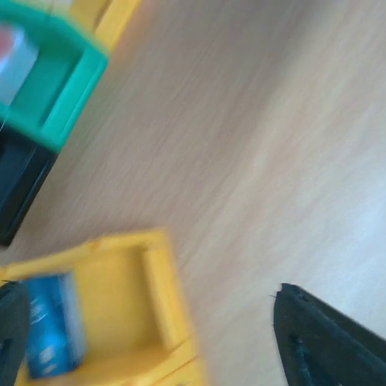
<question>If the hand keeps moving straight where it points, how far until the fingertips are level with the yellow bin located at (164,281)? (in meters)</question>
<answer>approximately 0.154 m</answer>
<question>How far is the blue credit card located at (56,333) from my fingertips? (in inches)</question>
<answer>approximately 9.9 in</answer>
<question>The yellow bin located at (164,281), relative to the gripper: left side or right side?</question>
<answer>right</answer>
